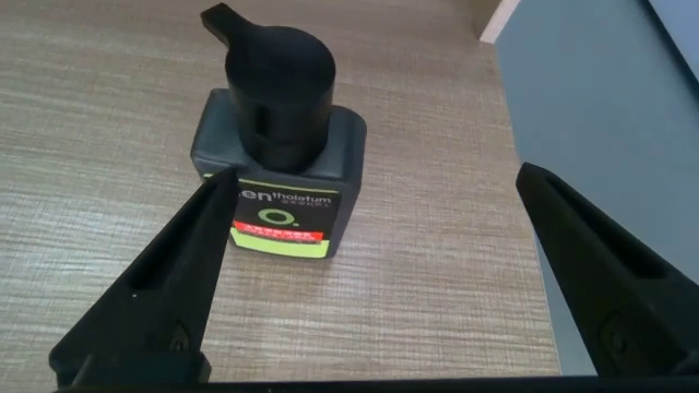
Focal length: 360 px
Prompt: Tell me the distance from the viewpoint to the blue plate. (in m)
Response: I can't tell, because I don't see any blue plate.

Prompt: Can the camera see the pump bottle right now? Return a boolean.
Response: True

